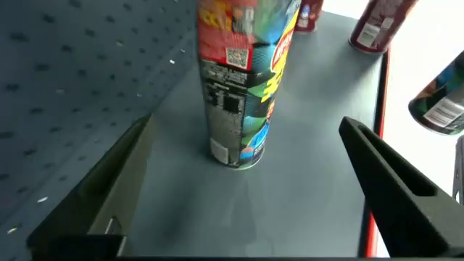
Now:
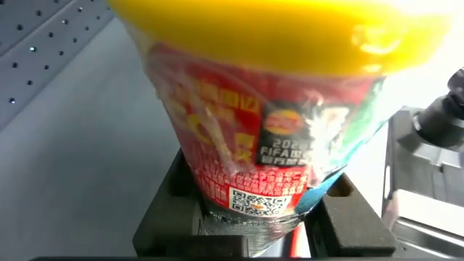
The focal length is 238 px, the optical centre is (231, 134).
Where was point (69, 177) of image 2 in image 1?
[186, 171]
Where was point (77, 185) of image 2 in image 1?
[192, 178]
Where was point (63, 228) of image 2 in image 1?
[185, 209]
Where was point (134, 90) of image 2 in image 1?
hidden
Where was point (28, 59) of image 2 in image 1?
[159, 81]
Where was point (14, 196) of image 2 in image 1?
[149, 181]
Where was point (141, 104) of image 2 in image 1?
hidden
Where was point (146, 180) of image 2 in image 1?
[245, 179]
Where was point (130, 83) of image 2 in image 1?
hidden
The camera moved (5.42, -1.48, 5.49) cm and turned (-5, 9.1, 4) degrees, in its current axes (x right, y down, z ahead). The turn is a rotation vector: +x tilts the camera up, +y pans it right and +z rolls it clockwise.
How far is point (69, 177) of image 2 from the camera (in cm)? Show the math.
Same point in image 1: (186, 171)
Lens distortion: small
With the camera's turn undone = (186, 171) rotated by (5, -9.1, -4) degrees = (148, 156)
Shift in x = 148 - 69 = 79 px
Pixels from centre = 148 - 231 = -83 px
Depth = (focal length × move right - pixels from centre × move ahead) / shift = (238 × 5.42 - (-83) × 5.49) / 79 = (1289.96 - (-455.67)) / 79 = 1745.63 / 79 = 22.1 cm
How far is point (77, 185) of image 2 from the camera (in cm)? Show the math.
Same point in image 1: (192, 178)
Lens distortion: small
With the camera's turn undone = (192, 178) rotated by (5, -9.1, -4) degrees = (155, 162)
Shift in x = 155 - 77 = 78 px
Pixels from centre = 155 - 231 = -76 px
Depth = (focal length × move right - pixels from centre × move ahead) / shift = (238 × 5.42 - (-76) × 5.49) / 78 = (1289.96 - (-417.24)) / 78 = 1707.2 / 78 = 21.9 cm
